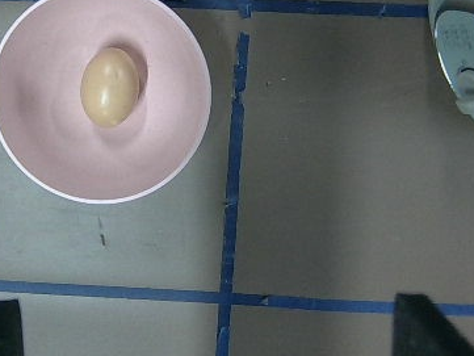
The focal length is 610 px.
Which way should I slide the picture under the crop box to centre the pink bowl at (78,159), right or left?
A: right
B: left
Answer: A
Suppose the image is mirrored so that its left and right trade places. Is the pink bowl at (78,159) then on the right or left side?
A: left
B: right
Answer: B
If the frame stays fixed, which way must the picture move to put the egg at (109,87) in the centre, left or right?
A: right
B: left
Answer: A
